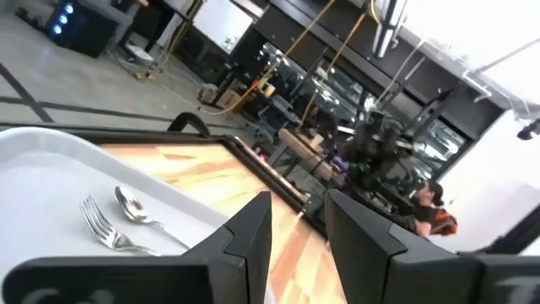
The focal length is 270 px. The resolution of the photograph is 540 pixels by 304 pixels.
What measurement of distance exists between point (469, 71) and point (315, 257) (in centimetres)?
482.7

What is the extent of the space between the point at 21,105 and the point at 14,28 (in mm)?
1474

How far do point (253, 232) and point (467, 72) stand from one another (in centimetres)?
524.4

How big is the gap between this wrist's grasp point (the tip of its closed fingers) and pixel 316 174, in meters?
2.051

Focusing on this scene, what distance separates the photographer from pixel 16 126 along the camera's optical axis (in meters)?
0.314

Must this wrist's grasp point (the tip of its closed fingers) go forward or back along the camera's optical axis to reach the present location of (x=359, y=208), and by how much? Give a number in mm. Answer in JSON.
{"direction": "back", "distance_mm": 23}

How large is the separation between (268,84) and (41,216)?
4.893 meters

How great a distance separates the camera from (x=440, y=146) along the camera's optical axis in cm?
452.3

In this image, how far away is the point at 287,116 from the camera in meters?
4.961

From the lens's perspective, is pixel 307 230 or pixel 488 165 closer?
pixel 307 230

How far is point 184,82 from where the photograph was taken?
5290 mm

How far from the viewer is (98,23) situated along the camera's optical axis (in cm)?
316.2

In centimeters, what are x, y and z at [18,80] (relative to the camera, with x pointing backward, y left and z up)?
(-198.2, 186.3, 54.3)

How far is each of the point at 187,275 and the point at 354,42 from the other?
5.227m

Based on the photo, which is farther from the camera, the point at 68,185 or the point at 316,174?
the point at 316,174

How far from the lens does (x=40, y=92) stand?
6.689ft

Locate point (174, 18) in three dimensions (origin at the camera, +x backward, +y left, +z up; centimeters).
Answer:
(-429.4, 155.6, 216.2)

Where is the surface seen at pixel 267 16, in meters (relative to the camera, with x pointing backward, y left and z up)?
(-4.786, 0.082, 2.433)

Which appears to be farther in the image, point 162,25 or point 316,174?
point 162,25

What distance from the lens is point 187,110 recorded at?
13.764 ft

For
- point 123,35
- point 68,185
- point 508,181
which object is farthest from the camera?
point 508,181

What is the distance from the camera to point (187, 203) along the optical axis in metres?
0.423

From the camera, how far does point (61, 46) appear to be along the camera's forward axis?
3021 mm

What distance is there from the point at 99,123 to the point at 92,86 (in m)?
0.726

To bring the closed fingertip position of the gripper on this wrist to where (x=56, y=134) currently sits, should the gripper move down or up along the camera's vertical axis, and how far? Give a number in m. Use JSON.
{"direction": "up", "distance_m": 0.044}

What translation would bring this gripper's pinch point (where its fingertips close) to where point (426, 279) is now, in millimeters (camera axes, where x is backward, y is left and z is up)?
(63, -17, -2)

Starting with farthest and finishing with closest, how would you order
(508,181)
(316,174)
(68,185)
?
(508,181) > (316,174) > (68,185)
